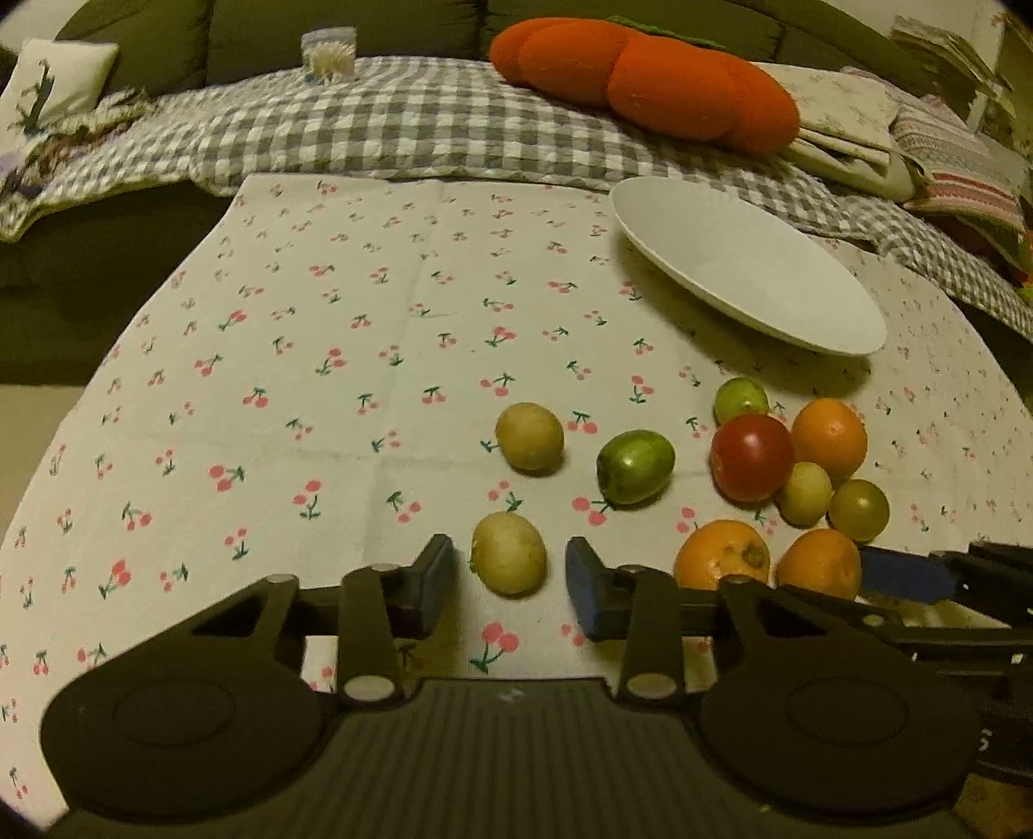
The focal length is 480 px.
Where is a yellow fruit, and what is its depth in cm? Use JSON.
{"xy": [529, 432], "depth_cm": 18.1}
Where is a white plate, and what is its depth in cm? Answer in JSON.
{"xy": [729, 252], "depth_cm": 32.8}
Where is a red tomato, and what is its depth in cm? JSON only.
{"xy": [751, 452], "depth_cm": 17.3}
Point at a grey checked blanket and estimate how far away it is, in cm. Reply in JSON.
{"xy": [410, 117], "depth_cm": 35.7}
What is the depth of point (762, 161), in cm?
42.7
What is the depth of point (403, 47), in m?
0.651
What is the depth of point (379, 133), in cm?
35.1
